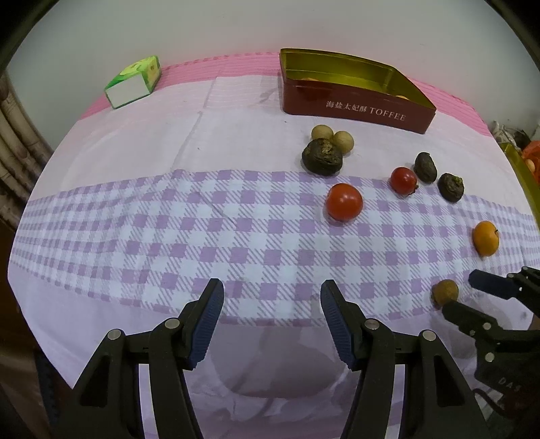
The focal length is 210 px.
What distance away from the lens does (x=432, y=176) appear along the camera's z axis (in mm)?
181

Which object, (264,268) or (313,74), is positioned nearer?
(264,268)

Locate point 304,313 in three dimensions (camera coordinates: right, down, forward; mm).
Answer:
(24, 60, 139)

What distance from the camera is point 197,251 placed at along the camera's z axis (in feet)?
0.522

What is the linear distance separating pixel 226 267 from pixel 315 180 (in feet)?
0.373

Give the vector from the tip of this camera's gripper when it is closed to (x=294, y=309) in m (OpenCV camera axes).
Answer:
(0.016, 0.023, 0.010)

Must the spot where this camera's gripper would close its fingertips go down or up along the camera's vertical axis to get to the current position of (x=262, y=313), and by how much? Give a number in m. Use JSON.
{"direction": "down", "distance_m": 0.025}

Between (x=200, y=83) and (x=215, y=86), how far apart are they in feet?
0.136

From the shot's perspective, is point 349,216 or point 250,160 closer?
point 349,216

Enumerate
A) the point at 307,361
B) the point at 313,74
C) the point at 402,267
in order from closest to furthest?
1. the point at 307,361
2. the point at 402,267
3. the point at 313,74

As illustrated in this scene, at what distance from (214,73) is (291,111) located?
22.7 cm

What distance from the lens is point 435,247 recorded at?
0.158 meters

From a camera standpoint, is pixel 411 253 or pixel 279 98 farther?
pixel 279 98

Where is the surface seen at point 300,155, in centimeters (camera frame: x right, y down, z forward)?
(3.0, -7.6, 20.6)

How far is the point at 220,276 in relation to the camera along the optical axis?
15.1 centimetres

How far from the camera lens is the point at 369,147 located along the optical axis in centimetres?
21.5

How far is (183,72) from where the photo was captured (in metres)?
0.340

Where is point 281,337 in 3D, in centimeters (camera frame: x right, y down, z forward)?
(0.7, 7.6, 13.1)

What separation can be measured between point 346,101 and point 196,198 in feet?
0.697

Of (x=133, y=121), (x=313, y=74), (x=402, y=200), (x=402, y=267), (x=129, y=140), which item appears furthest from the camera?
(x=313, y=74)

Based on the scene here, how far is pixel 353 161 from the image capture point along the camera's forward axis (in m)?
0.203

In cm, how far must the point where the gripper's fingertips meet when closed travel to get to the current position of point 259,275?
2.3

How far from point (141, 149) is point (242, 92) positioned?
17.2 centimetres

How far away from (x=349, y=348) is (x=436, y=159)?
0.292m

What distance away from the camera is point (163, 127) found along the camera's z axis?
23.7cm

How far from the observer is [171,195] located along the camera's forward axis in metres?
0.183

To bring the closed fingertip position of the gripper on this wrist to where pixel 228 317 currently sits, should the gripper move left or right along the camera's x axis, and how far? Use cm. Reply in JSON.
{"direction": "left", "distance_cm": 3.0}
